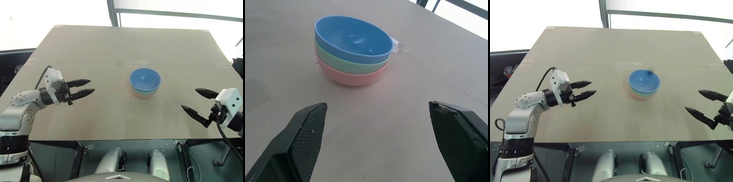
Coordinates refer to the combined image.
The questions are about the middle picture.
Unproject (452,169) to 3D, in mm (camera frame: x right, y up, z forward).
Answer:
(44, -40, 74)

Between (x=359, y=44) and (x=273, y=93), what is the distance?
7.28 inches

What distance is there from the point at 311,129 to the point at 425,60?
0.405 metres

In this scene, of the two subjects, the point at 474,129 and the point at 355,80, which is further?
the point at 355,80

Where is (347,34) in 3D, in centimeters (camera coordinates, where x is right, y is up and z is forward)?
(-3.5, 11.3, 30.1)

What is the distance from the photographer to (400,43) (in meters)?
0.439

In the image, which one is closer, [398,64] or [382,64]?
[382,64]

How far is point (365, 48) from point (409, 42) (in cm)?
20.5

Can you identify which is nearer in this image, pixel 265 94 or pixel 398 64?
pixel 265 94

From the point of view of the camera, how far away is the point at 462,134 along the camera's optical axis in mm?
65

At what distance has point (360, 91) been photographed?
28.7 cm

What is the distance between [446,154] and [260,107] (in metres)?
0.254

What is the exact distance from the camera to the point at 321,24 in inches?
9.90

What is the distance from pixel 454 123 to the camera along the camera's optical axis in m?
0.071

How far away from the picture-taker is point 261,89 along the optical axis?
0.815 feet

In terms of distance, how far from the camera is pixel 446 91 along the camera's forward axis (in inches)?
13.72

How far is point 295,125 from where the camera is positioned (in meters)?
0.067
